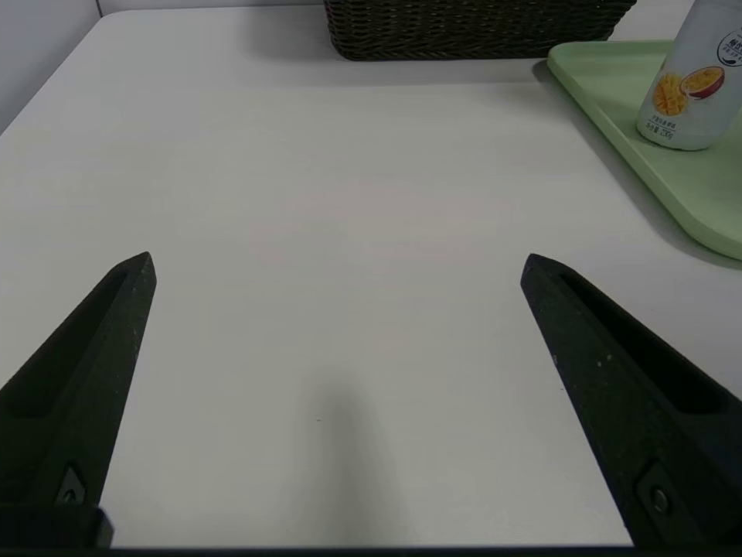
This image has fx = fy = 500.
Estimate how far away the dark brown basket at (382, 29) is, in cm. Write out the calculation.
Actual span ~ 23.8 cm
Edges: (329, 30), (612, 30)
Span in pixels = 612 - 329 = 283 px
Depth = focal length * actual span / span in pixels = 500 * 23.8 / 283 = 42.0 cm
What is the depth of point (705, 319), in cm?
22.1
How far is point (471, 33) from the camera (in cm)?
41.3
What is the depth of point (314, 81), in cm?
41.0
